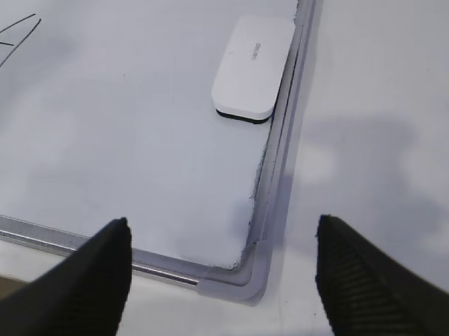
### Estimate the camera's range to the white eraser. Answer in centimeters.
34.8 centimeters

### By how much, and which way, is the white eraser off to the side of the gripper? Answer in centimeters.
2.8 centimeters right

